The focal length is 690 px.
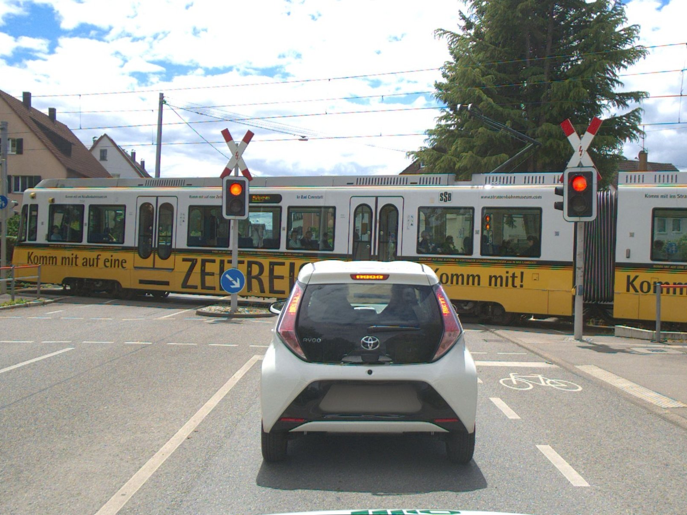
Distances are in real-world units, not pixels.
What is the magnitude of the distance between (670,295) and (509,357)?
258 inches

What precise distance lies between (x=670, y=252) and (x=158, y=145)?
31.2 m

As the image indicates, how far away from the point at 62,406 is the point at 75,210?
672 inches

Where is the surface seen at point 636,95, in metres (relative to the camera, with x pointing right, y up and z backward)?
(11.39, 5.99, -26.50)

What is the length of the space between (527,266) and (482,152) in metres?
9.68

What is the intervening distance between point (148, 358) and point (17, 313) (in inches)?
349

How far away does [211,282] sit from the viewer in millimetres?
20554

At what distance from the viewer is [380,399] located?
5126mm

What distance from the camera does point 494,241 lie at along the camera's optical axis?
19.4m

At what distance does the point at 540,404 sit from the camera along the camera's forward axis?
732cm

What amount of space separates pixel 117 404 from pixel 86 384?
1242mm

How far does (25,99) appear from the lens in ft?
193

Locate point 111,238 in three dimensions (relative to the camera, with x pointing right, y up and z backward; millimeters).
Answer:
(-7258, 557, -22037)

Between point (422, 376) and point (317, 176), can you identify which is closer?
point (422, 376)

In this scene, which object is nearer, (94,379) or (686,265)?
(94,379)

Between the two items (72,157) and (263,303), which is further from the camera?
(72,157)

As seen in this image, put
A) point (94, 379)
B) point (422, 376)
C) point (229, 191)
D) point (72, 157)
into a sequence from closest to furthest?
point (422, 376)
point (94, 379)
point (229, 191)
point (72, 157)

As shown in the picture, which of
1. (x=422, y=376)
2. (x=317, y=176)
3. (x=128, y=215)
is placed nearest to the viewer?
(x=422, y=376)

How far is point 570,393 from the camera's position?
8.00 meters

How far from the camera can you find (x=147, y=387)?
8019mm

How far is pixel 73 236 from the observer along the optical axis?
22.8 m

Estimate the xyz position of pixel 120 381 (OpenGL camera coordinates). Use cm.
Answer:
(-264, -140, -835)

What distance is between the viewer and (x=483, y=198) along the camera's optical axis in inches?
682
